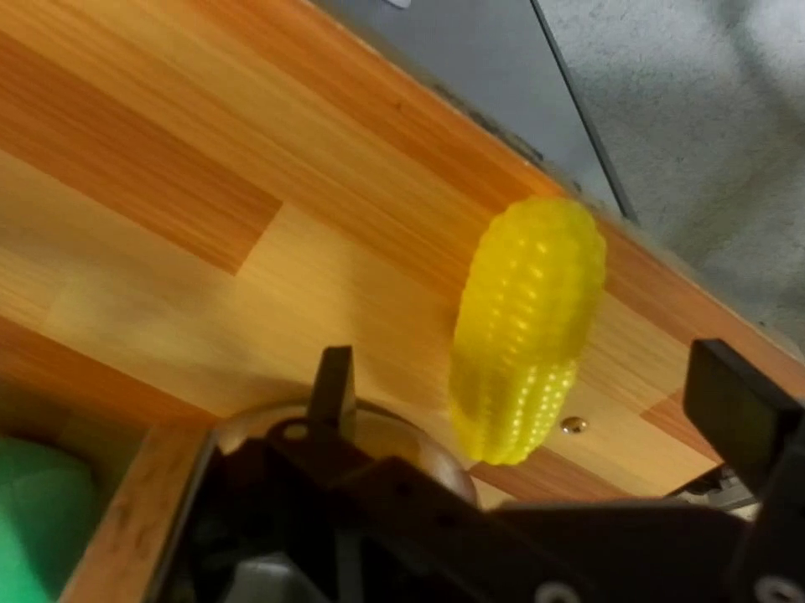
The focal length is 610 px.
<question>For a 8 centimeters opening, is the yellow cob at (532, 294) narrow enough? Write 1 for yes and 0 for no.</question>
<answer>1</answer>
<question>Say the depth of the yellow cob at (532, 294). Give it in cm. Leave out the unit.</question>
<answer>14.2</answer>
